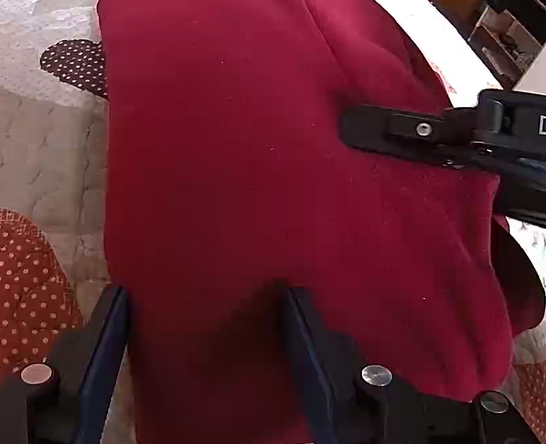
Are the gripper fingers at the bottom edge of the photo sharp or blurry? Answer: Somewhat blurry
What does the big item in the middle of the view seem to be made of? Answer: Soft fabric, possibly fleece
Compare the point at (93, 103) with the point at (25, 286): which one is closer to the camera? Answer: the point at (25, 286)
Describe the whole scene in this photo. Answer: A dark red piece of cloth, which looks like a folded garment, lies on a quilted, patterned bedcover. Black gripper parts with metal screws reach in from the bottom and the right side. Part of what looks like a wooden shelf shows in the top right corner.
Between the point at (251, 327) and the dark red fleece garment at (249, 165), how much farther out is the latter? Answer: 24 millimetres
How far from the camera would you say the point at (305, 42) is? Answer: 193 millimetres
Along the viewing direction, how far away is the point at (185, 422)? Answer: 116 millimetres
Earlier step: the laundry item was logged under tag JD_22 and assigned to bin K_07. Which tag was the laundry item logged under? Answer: JD_22
